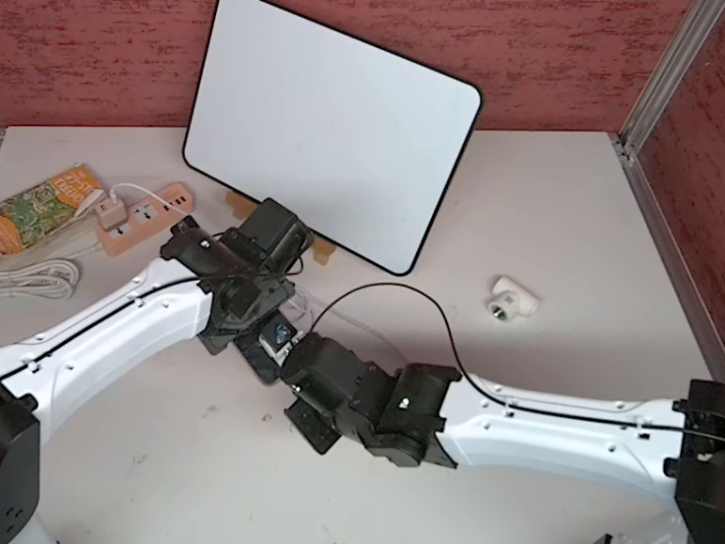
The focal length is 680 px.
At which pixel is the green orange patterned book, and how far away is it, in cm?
(57, 217), 107.6 cm
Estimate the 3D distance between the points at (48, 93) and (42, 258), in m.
0.318
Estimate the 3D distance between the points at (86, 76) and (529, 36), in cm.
74.3
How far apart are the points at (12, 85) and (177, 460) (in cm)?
71.1
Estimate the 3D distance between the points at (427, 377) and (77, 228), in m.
0.644
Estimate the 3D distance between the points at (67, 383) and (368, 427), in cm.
27.8
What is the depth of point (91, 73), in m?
1.173
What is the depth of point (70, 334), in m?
0.498
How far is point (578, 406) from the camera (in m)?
0.512
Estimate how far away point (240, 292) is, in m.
0.597
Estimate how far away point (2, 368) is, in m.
0.464
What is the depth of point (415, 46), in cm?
112.7
